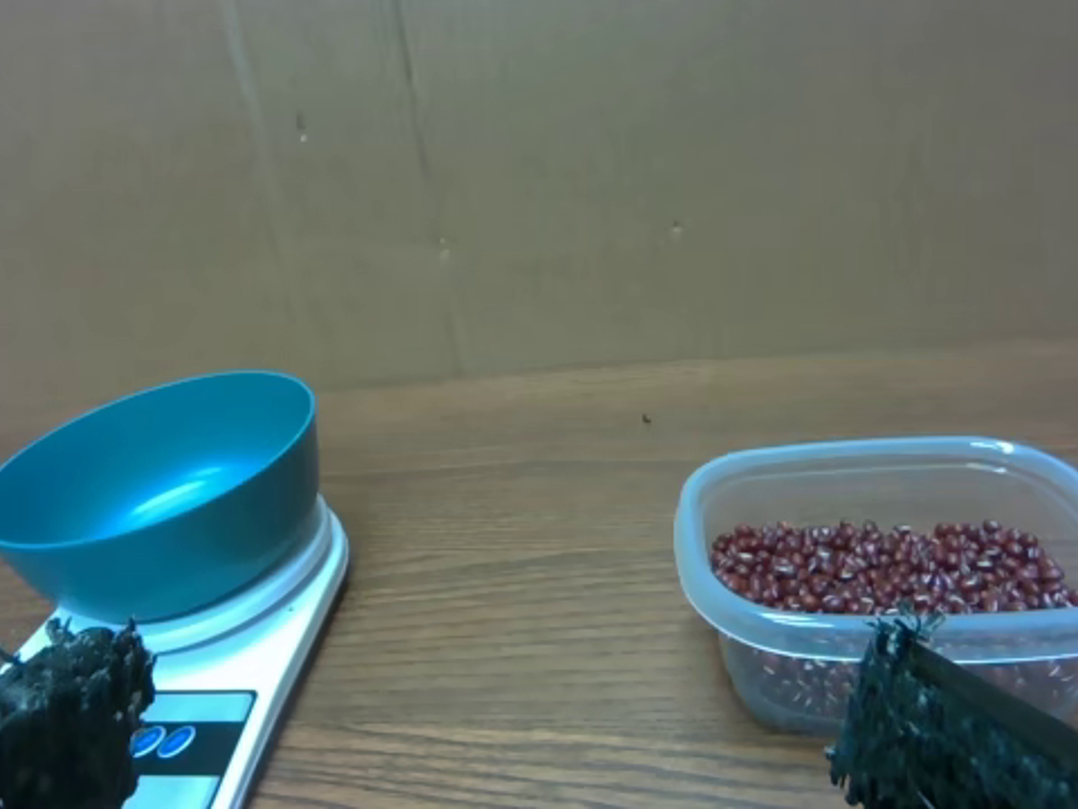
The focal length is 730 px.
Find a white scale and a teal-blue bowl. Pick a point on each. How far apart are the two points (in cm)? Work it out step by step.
White scale: pixel (230, 650), depth ~ 34.1 cm
Teal-blue bowl: pixel (205, 448), depth ~ 44.3 cm
Gap across the image ~ 10.3 cm
Depth gap = 44.3 - 34.1 = 10.2 cm
Distance = sqrt(gap across the image**2 + depth gap**2) = sqrt(10.3**2 + 10.2**2) = 14.5 cm
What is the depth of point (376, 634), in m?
0.37
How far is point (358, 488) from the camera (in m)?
0.50
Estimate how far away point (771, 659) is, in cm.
25.2
